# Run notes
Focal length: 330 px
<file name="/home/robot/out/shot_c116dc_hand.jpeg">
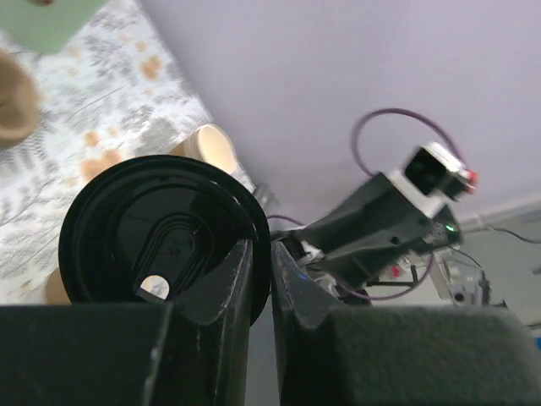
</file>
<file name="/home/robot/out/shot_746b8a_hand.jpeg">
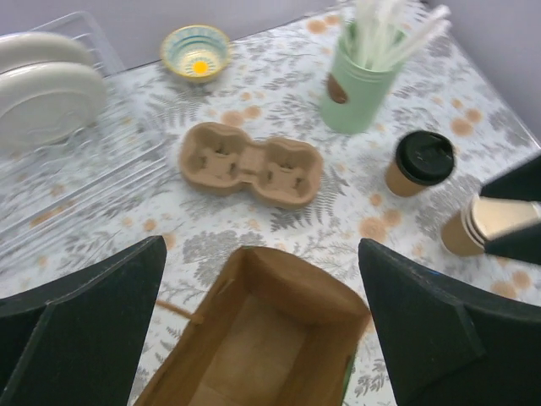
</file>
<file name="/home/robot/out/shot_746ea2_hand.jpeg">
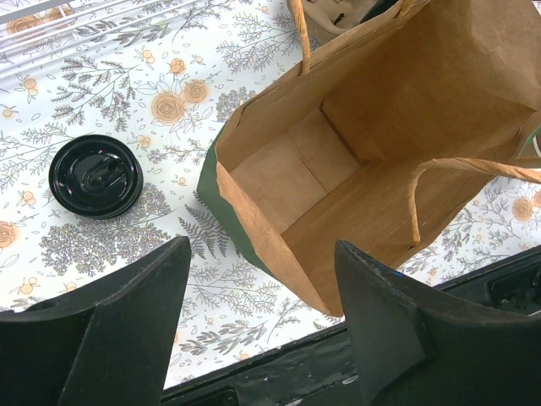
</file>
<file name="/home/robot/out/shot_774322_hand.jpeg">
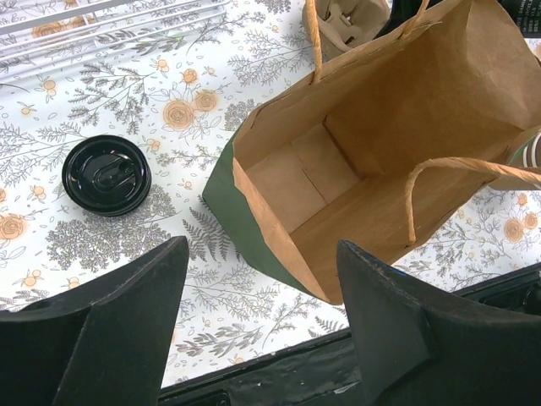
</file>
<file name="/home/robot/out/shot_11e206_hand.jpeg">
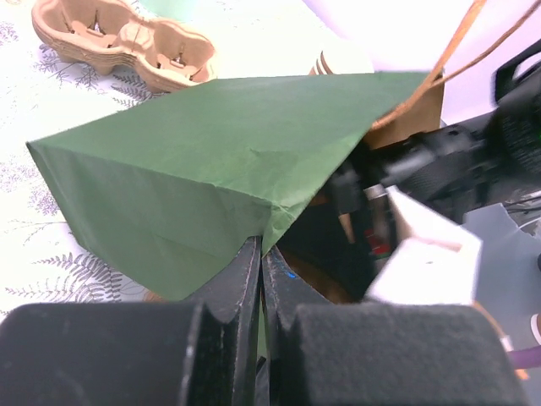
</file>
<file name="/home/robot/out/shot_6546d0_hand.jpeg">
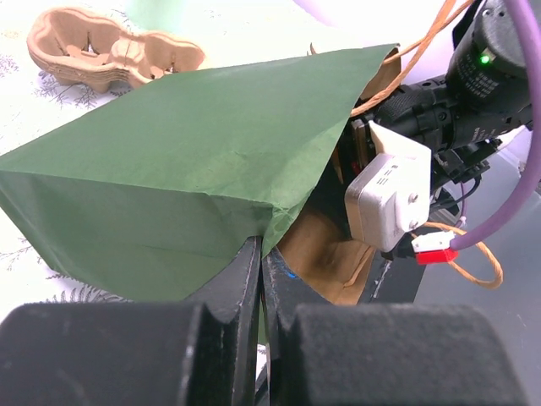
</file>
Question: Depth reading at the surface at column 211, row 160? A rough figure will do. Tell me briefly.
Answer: Close to 153 millimetres.

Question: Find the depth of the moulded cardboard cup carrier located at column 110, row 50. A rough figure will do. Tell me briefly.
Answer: Around 415 millimetres.

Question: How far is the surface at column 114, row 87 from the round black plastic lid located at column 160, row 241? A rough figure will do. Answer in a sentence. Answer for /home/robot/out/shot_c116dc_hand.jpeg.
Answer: The distance is about 502 millimetres.

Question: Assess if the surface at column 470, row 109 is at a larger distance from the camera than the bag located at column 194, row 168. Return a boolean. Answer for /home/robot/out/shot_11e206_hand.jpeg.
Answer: True

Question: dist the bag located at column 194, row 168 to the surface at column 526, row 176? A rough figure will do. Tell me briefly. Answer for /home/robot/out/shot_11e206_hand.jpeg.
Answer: ~170 millimetres

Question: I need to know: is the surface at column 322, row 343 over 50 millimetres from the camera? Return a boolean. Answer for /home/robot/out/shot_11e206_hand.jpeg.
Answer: False

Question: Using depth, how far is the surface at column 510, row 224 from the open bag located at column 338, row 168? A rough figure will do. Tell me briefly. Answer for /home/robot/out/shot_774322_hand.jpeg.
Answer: roughly 322 millimetres

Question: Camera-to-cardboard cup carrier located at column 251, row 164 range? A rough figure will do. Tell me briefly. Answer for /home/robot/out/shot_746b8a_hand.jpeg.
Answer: Somewhere near 500 millimetres.

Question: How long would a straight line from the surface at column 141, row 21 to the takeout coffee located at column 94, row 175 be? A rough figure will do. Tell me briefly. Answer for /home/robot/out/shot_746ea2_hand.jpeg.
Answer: Estimated: 208 millimetres.

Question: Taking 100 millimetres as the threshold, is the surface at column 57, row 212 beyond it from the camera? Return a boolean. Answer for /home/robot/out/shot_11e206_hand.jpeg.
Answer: True

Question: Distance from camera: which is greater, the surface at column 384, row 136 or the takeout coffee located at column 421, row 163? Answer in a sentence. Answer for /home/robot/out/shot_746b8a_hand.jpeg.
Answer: The surface at column 384, row 136 lies farther out.

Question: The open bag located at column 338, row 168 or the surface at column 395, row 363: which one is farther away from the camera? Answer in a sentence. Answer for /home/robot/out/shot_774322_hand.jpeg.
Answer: The more distant is the open bag located at column 338, row 168.

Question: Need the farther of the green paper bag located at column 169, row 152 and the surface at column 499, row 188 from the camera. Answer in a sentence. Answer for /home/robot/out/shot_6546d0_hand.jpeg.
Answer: The more distant is the surface at column 499, row 188.

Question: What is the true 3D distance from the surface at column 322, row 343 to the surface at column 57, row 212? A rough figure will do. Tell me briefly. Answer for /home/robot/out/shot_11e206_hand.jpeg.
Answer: Straight line: 380 millimetres.

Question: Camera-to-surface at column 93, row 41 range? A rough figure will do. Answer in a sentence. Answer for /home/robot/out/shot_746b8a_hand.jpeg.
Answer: The camera is 578 millimetres from the surface at column 93, row 41.

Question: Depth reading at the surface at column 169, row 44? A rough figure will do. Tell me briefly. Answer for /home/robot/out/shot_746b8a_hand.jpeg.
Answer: Around 606 millimetres.

